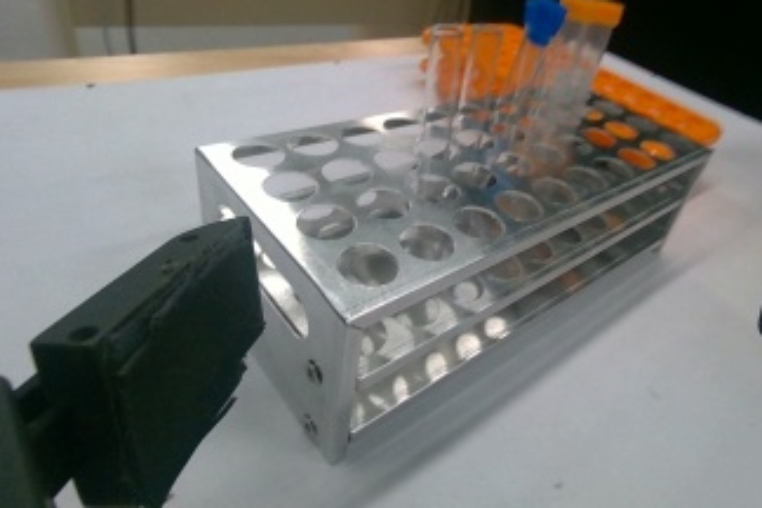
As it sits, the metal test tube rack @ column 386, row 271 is 7.4 cm tall.
